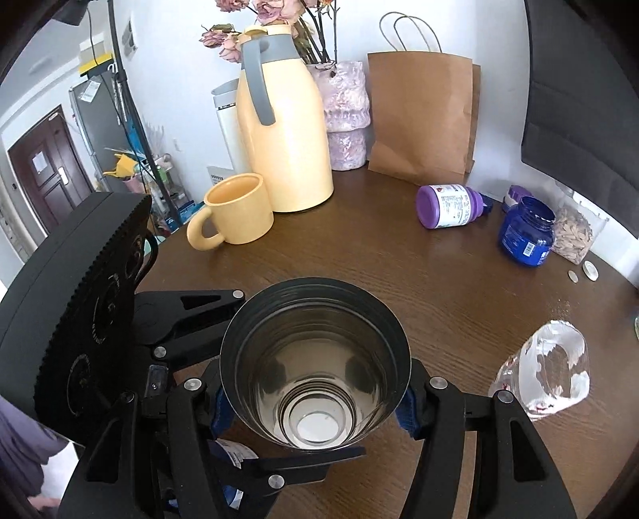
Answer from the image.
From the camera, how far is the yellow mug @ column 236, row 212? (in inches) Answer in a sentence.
The range from the camera to the yellow mug @ column 236, row 212 is 12.6 in.
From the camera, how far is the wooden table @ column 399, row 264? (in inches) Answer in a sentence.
The range from the camera to the wooden table @ column 399, row 264 is 11.6 in.
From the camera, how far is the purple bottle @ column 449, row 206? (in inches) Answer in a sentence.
The range from the camera to the purple bottle @ column 449, row 206 is 11.4 in.
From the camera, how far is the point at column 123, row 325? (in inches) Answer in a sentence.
The range from the camera to the point at column 123, row 325 is 3.1 in.
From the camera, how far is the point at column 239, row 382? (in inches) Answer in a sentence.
The range from the camera to the point at column 239, row 382 is 3.5 in.
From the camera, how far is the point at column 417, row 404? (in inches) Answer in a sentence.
The range from the camera to the point at column 417, row 404 is 2.7 in.
